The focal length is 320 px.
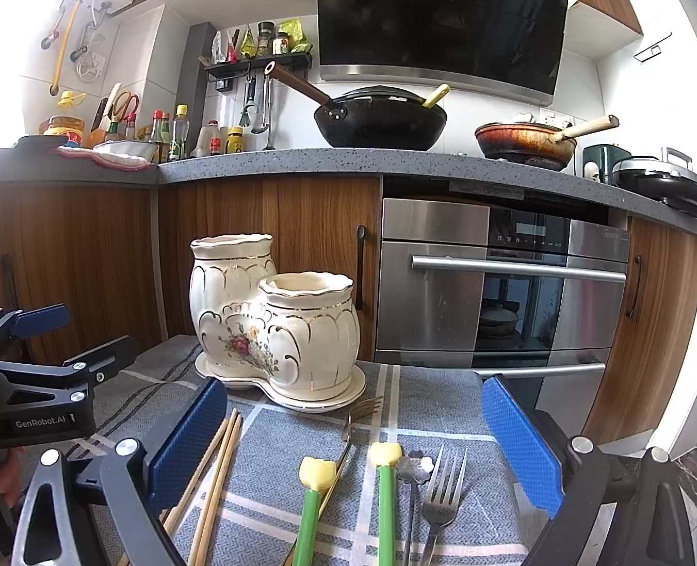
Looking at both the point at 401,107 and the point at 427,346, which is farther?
the point at 401,107

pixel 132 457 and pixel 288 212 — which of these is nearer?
pixel 132 457

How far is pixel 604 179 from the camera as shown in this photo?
0.81 meters

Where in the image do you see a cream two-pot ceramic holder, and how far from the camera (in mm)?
(273, 321), 245 mm

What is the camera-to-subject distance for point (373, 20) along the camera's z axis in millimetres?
797

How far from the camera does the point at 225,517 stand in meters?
0.15

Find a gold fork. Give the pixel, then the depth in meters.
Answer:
(350,434), 0.245 meters

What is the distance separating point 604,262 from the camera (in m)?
0.53

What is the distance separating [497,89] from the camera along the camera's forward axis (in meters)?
0.92

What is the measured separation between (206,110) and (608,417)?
5.696 feet

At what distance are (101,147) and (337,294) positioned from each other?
2.517 ft

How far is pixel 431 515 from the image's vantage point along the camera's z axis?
155mm

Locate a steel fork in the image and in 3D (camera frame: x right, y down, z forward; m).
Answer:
(438, 501), at (0.059, 0.143, 0.167)

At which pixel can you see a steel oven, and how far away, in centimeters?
(500, 285), 56.2 centimeters

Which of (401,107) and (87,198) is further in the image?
(401,107)

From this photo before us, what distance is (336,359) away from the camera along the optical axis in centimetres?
25.2

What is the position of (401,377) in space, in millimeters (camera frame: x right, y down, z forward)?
(58, 104, 336)

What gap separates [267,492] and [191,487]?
0.06 m

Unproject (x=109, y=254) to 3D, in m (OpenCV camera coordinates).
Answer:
(-0.430, -0.055, 0.450)

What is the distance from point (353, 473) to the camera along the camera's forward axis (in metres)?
0.20

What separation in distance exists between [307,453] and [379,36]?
1.17 m
